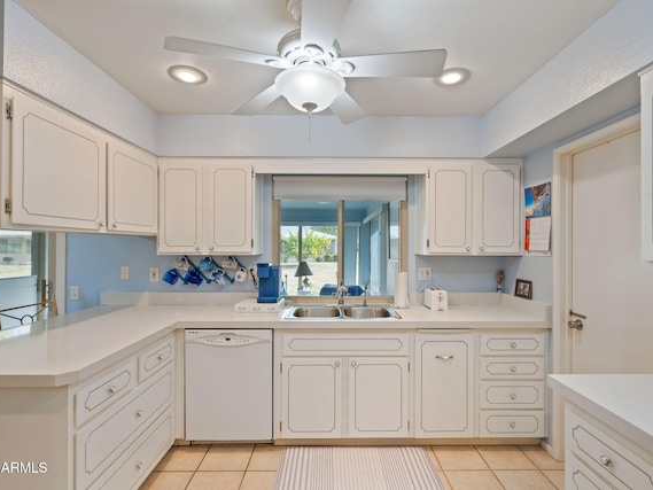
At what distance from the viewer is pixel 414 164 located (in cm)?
271

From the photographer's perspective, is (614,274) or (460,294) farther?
(460,294)

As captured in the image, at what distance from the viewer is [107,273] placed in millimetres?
2934

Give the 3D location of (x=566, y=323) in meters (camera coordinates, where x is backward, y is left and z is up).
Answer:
(-2.24, -1.55, -0.50)

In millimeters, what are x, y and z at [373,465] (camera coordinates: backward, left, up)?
(-2195, -296, -1380)

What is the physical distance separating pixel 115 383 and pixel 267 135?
1904 millimetres

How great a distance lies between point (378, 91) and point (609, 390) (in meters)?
1.94

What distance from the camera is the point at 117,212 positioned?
2243mm

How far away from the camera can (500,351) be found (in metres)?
2.35

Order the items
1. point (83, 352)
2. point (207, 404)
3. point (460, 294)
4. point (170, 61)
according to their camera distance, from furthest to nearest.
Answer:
point (460, 294), point (207, 404), point (170, 61), point (83, 352)

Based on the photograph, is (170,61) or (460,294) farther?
(460,294)

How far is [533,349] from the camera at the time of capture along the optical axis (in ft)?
7.70

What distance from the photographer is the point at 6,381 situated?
4.48 feet

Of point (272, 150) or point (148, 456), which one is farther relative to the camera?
point (272, 150)

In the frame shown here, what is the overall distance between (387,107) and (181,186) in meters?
1.64

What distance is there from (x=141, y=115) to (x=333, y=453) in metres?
2.65

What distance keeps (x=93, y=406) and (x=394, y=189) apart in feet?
7.94

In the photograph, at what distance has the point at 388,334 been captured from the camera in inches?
92.7

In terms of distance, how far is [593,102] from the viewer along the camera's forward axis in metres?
1.65

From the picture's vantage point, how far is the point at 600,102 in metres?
1.65

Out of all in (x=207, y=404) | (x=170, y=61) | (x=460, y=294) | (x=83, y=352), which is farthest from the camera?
(x=460, y=294)

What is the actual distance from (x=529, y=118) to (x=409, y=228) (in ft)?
4.03

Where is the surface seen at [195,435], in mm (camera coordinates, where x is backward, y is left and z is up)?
(-2353, 871, -1270)
